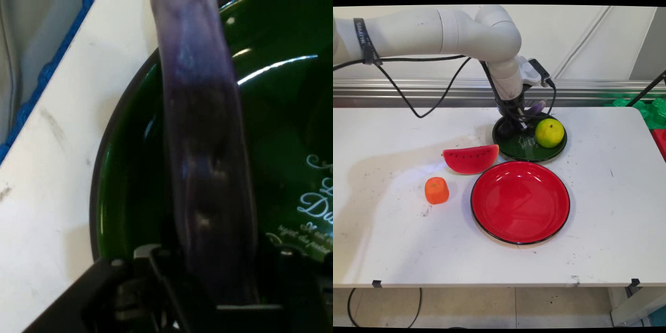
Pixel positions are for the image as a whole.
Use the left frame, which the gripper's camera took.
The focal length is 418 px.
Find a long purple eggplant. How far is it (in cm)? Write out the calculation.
Location: (203, 160)
Edge pixels: (169, 155), (245, 146)
Size in the image = sqrt((245 - 169)**2 + (155 - 146)**2) = 77 px
Actual size ~ 2.8 cm
Distance from the camera = focal length * actual size / size in the image = 418 * 2.8 / 77 = 15.2 cm
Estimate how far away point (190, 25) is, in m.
0.162
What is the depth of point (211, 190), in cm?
15.2
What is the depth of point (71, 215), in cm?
24.0
